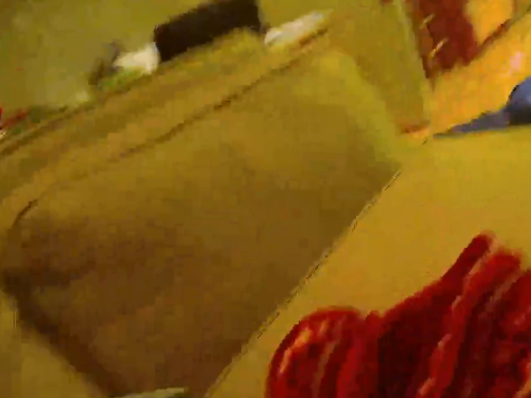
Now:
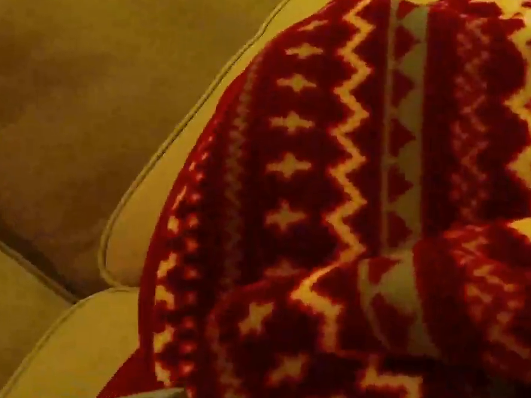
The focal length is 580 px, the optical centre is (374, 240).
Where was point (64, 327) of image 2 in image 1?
out of view
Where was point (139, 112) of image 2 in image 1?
[245, 300]
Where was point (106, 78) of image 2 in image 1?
[222, 271]
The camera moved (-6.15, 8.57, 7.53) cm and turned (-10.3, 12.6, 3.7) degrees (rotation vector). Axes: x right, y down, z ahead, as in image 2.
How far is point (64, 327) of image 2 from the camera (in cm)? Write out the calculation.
Same point in image 1: out of view, so can't triangulate
Depth ≈ 38.2 cm
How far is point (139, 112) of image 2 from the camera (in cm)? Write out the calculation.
Same point in image 1: (245, 300)
Lens distortion: too large to triangulate
Depth ≈ 51.9 cm
